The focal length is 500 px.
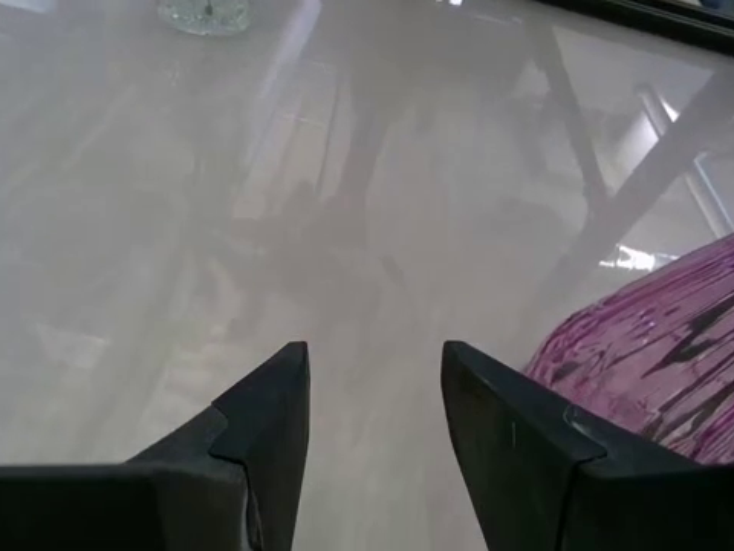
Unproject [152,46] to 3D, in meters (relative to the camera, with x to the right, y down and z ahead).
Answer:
(-0.135, -0.143, 0.300)

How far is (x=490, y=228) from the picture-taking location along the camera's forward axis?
0.265 metres

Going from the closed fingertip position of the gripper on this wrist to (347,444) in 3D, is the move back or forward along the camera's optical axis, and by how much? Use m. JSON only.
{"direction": "forward", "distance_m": 0.061}

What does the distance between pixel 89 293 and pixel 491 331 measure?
166 mm

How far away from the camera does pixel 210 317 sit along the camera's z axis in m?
0.189

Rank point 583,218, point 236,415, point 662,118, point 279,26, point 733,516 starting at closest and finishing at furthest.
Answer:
point 733,516, point 236,415, point 583,218, point 279,26, point 662,118

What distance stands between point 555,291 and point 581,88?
239 mm

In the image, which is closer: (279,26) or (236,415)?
(236,415)

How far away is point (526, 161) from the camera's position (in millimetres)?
316

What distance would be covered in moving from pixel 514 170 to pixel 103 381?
24.9 centimetres

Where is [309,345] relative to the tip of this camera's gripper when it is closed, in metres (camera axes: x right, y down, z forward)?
(-0.024, 0.007, 0.082)

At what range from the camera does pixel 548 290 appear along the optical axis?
0.245 meters

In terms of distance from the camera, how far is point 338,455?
16.7cm

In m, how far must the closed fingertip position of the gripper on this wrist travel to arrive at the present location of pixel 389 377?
0.085

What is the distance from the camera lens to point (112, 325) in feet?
0.576

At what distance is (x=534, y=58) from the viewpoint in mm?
423

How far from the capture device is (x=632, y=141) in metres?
0.366

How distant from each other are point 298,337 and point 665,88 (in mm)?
427

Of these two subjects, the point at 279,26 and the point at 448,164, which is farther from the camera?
the point at 279,26

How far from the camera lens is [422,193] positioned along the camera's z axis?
270 mm

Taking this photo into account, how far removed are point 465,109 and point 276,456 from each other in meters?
0.313

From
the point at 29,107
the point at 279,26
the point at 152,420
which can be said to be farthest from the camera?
the point at 279,26

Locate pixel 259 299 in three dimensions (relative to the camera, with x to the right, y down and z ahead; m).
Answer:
(-0.044, 0.010, 0.200)

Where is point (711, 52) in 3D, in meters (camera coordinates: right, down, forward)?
(0.357, -0.231, 0.539)

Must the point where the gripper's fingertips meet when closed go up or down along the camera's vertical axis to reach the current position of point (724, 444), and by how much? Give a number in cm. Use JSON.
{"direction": "down", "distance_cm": 2.7}

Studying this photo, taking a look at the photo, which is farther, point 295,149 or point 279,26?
point 279,26

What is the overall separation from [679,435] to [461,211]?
0.150 metres
